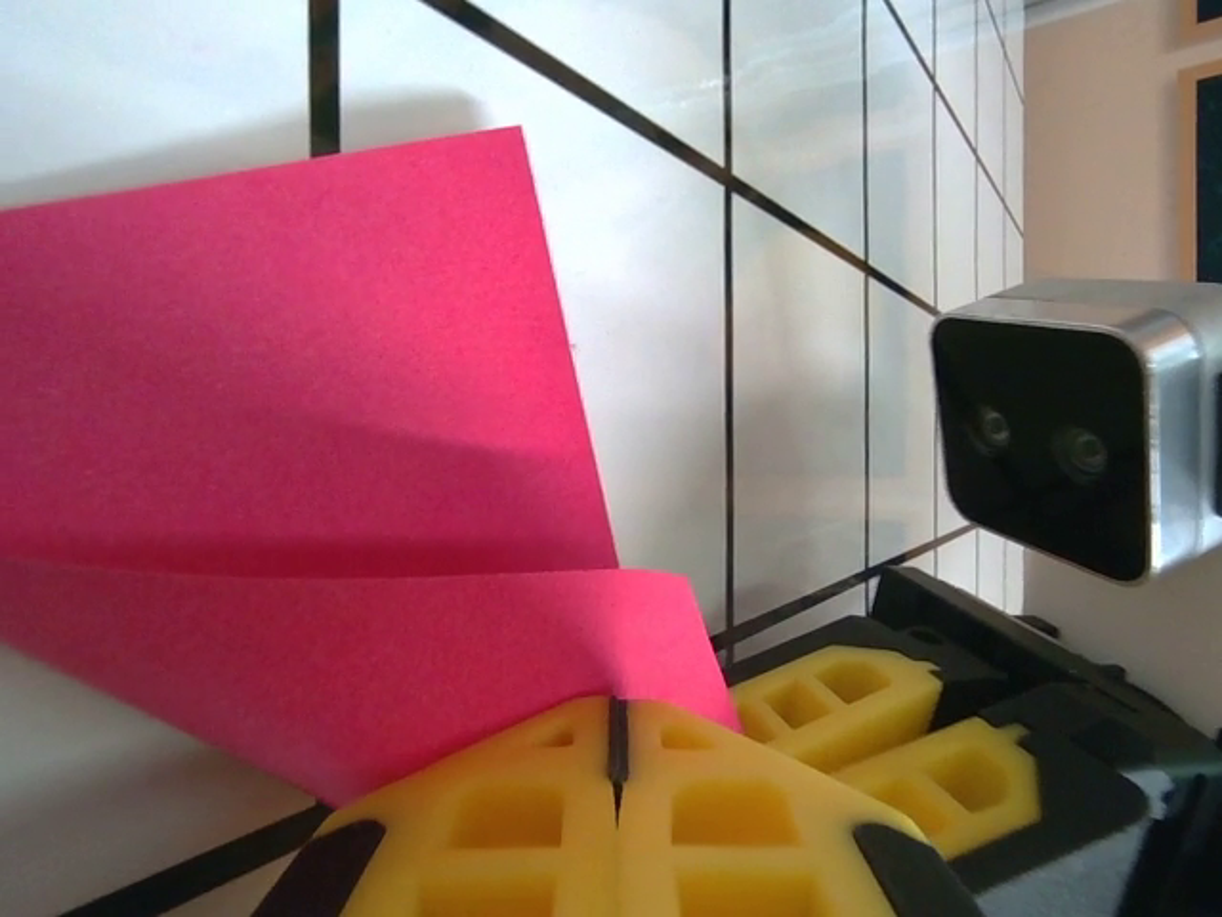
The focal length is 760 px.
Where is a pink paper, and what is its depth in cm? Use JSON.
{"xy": [340, 682], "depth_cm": 7.5}
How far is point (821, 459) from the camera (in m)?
0.212
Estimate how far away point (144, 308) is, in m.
0.067
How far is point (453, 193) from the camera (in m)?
0.095
